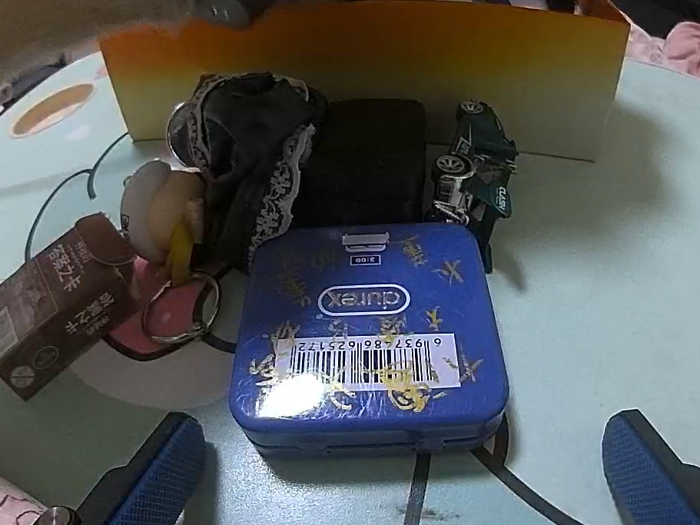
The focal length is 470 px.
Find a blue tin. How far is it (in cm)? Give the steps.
Location: (374, 327)
Edge pixels: (238, 342), (500, 337)
Size in pixels = √((500 - 238)² + (342 - 337)²) = 262 px
Actual size ≈ 6.3 cm
Distance = focal length × actual size / size in pixels = 470 × 6.3 / 262 = 11.3 cm
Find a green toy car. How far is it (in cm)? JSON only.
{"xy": [478, 166], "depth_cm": 15.0}
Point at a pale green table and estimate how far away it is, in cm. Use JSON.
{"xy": [674, 297], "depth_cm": 14.3}
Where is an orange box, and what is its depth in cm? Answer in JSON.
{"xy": [374, 66], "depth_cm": 17.7}
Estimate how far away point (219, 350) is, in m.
0.133
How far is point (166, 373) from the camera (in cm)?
12.7
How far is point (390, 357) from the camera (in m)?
0.107
